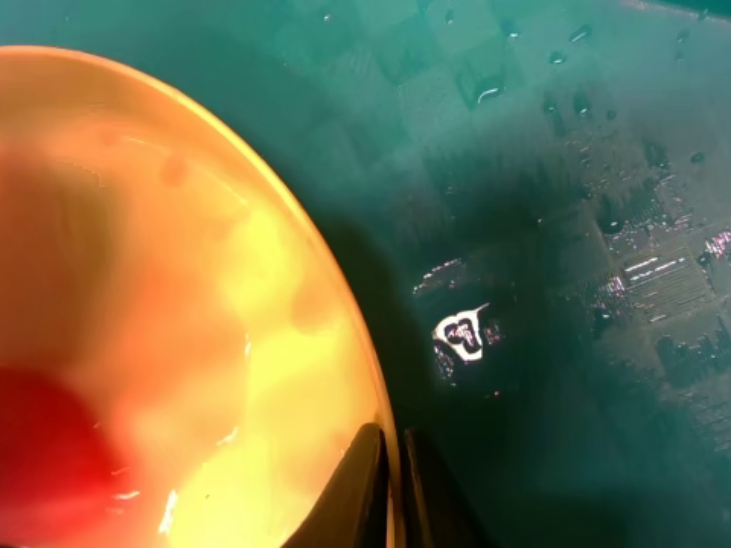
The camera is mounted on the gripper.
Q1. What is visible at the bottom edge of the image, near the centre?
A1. Dark gripper fingertips.

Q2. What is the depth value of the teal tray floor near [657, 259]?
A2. The teal tray floor near [657, 259] sits about 8.6 centimetres away.

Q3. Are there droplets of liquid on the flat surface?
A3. Yes, there are.

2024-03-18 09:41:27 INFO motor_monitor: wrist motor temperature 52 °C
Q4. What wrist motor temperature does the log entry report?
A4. The log entry reports a wrist motor temperature of 52 °C.

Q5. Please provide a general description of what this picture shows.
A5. The picture shows a close view of a glossy, rounded orange and yellow object with a red area, beside a wet teal surface, with dark gripper tips at the bottom edge.

